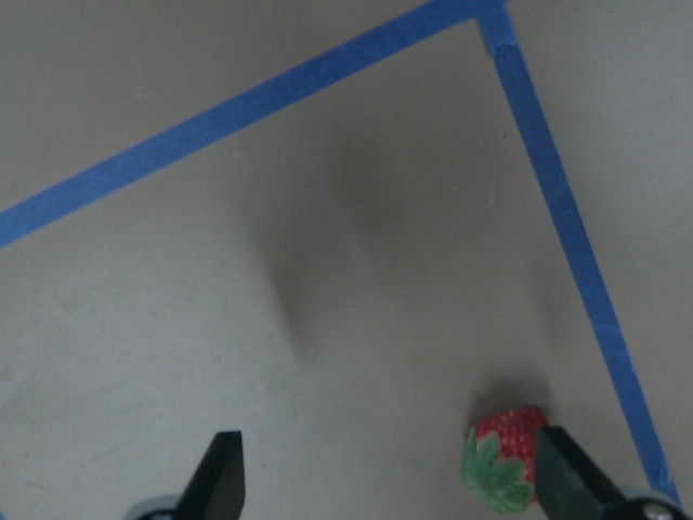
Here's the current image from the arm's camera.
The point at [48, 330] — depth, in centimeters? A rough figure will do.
~17 cm.
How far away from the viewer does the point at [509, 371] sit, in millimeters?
~188 mm.
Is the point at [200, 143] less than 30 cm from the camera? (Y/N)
Y.
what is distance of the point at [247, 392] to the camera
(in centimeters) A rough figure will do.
~18 cm.
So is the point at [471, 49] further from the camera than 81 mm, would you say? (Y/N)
Y.
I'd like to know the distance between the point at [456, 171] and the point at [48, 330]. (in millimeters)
~150 mm.
